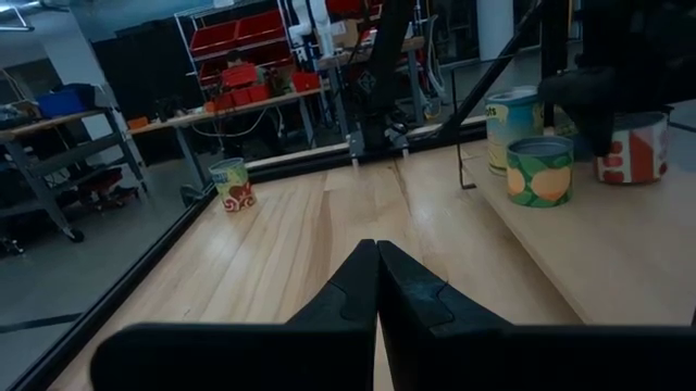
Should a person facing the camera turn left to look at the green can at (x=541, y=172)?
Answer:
yes
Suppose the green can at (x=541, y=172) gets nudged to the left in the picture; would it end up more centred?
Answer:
yes
